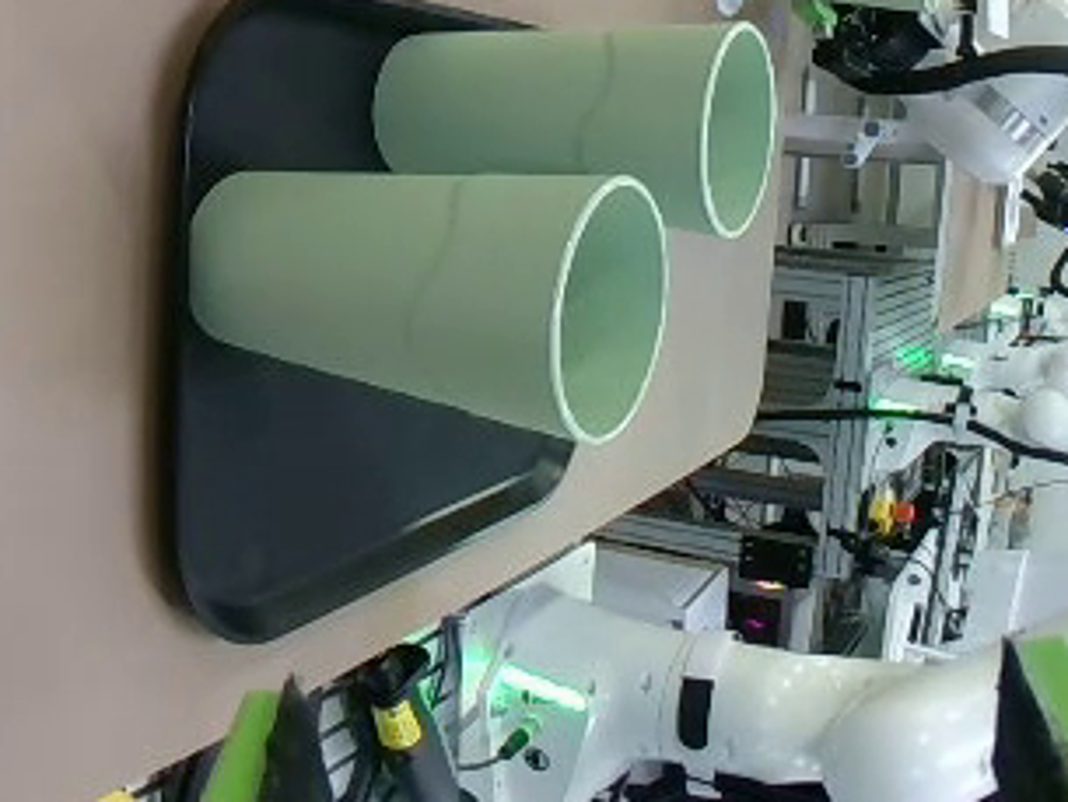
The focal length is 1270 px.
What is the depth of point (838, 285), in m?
2.513
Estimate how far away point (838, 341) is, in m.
2.498
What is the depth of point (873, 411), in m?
2.313
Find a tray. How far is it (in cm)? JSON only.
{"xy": [309, 485], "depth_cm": 52.3}
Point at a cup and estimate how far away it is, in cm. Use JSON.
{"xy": [498, 299], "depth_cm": 37.3}
